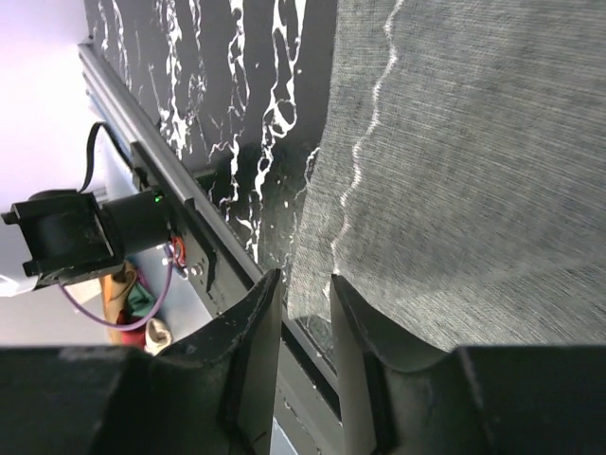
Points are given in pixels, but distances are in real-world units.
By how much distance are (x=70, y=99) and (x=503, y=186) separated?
654 mm

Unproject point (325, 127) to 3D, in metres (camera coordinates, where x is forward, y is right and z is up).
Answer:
(0.189, 0.009, 0.053)

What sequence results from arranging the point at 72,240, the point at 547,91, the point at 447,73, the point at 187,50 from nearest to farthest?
the point at 547,91
the point at 447,73
the point at 187,50
the point at 72,240

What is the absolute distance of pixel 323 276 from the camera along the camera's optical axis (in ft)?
0.761

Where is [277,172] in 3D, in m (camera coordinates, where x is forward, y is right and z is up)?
(0.239, -0.019, 0.038)

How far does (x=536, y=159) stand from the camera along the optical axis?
0.116 m

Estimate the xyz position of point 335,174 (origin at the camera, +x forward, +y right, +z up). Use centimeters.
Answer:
(19.3, 1.5, 2.9)

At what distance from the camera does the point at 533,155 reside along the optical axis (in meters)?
0.116

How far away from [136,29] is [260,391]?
14.53 inches

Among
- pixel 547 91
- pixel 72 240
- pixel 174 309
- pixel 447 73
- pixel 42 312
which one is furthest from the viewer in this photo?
pixel 42 312

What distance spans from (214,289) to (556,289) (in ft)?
1.101

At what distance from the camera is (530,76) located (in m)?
0.109

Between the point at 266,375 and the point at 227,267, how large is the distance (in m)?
0.263

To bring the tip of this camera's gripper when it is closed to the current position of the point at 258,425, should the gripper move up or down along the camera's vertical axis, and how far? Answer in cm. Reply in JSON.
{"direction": "down", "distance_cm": 2.7}

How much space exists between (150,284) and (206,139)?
1.552ft

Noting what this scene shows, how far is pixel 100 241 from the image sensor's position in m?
0.357

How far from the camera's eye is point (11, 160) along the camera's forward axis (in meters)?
0.579

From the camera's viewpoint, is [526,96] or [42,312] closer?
[526,96]

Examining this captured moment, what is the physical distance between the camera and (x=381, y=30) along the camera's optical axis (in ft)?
0.479

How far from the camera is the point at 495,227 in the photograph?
0.443ft

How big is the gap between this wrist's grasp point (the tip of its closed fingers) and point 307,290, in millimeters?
102

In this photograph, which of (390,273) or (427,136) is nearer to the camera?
(427,136)

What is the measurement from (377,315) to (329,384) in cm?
21.2

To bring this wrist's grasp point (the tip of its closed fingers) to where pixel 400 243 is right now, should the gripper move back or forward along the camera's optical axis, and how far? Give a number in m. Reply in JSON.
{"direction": "forward", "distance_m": 0.025}

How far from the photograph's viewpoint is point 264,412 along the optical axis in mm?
99

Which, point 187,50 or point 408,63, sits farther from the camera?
point 187,50

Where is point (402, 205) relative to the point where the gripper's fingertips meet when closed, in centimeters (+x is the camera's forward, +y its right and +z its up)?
(1.7, 4.5, 3.1)
